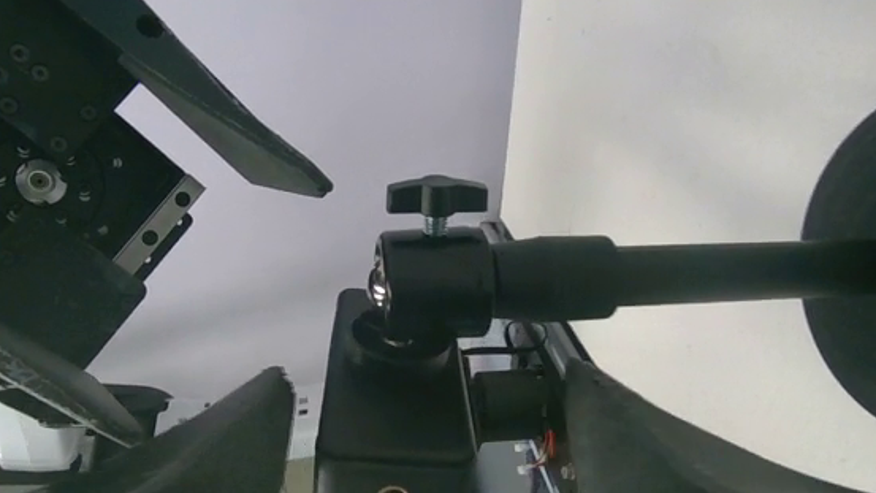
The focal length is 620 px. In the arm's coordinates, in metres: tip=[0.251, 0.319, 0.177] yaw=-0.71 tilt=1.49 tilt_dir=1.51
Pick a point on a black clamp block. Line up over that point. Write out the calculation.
Black clamp block: pixel (393, 420)
Going straight down, the gripper lands: right of the picture
Offset right in the picture: about 0.007 m (measured parallel to the ground, though from here the point appears left of the landing spot)
Offset up in the picture: about -0.010 m
Picture right, in the arm's axes = (cos(yaw), sin(yaw)) = (cos(-0.71), sin(-0.71)) = (0.758, -0.652)
Picture up, in the arm's axes = (-sin(yaw), cos(yaw)) = (0.652, 0.758)
Move = offset right * picture right + offset up * picture up = 0.007 * (0.758, -0.652) + (-0.010) * (0.652, 0.758) = (-0.001, -0.012) m
Goal = tip + move = (0.251, 0.319) + (-0.001, -0.012) = (0.250, 0.307) m
Distance to move = sqrt((-0.001)^2 + (-0.012)^2) = 0.012 m
Lined up before the move (within 0.02 m)? 0.012 < 0.02, so yes
